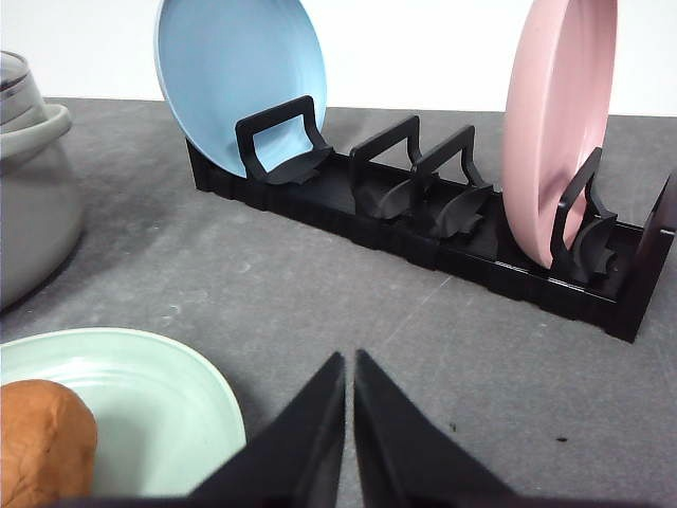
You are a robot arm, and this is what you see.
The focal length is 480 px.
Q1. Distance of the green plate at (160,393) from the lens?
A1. 25.9 cm

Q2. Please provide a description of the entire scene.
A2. A black dish rack stands on a dark grey surface, holding a light blue plate on the left and a pink plate on the right. In the lower left, a rounded orange-brown item rests on a pale green plate, with a grey, rounded container partly visible above it. The dark fingers of a gripper appear at the bottom edge.

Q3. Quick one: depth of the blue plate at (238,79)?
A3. 46.8 cm

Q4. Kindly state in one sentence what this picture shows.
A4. The picture shows a grey tabletop with a blue plate and a pink plate upright in a black dish rack, a pale green plate bearing an orange-brown item, and part of a grey container.

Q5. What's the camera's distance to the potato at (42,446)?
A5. 18.0 cm

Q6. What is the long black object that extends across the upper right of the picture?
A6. A black dish rack.

